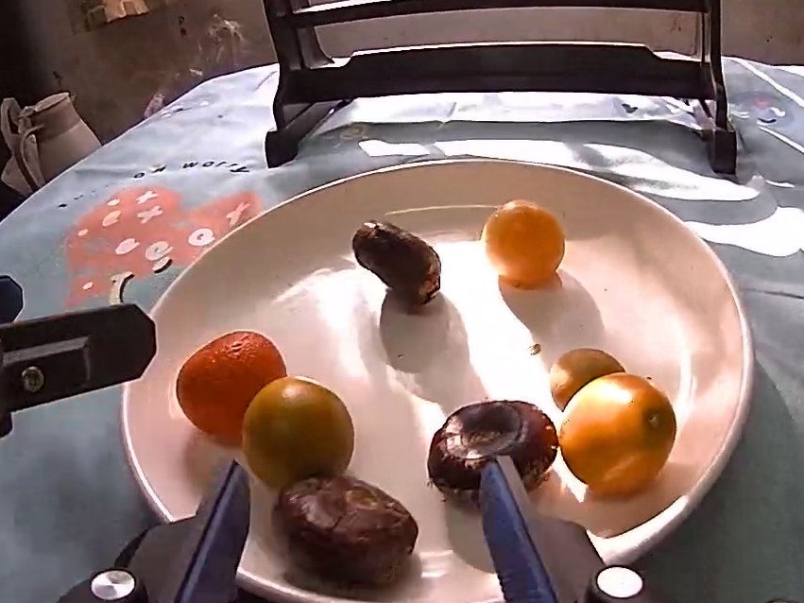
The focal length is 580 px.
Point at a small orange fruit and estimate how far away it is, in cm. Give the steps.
Location: (524, 241)
Edge pixels: (505, 203), (546, 285)
Size in the image = √((546 − 505)² + (285 − 203)²) = 92 px
True size ≈ 4.2 cm
Depth = focal length × true size / size in the image = 580 × 4.2 / 92 = 26.5 cm
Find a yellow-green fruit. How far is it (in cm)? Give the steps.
Location: (298, 433)
Edge pixels: (242, 446), (349, 416)
Size in the image = √((349 − 242)² + (446 − 416)²) = 111 px
True size ≈ 3.8 cm
Depth = focal length × true size / size in the image = 580 × 3.8 / 111 = 19.9 cm
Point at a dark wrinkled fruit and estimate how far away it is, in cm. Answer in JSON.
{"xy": [347, 529], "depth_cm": 15.8}
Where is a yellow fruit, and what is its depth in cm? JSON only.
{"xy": [619, 433], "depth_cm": 15.4}
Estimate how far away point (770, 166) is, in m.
0.318
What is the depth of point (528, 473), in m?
0.170
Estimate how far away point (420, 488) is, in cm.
19.7
